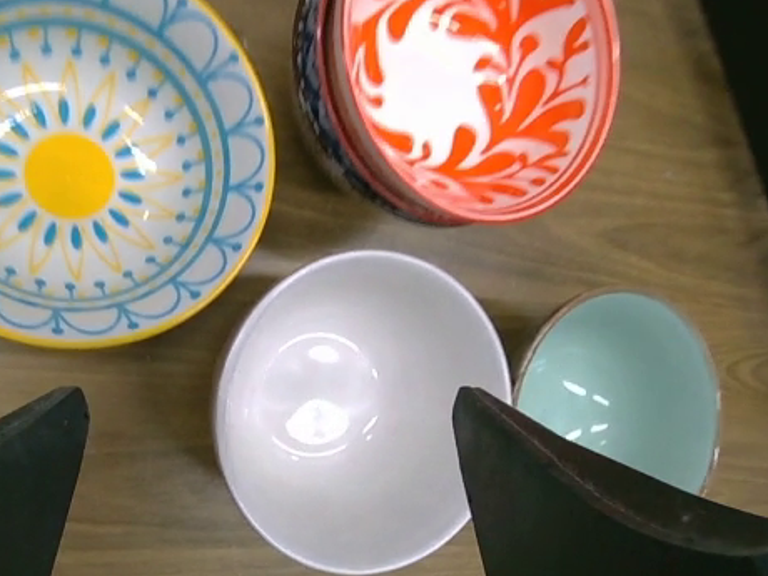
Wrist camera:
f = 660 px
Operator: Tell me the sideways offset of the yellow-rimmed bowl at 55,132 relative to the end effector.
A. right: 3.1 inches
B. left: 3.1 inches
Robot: B. left: 3.1 inches
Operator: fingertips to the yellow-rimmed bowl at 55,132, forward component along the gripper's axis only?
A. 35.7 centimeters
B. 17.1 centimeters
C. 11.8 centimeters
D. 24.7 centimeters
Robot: C. 11.8 centimeters
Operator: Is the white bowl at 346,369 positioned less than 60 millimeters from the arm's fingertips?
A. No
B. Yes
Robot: A. No
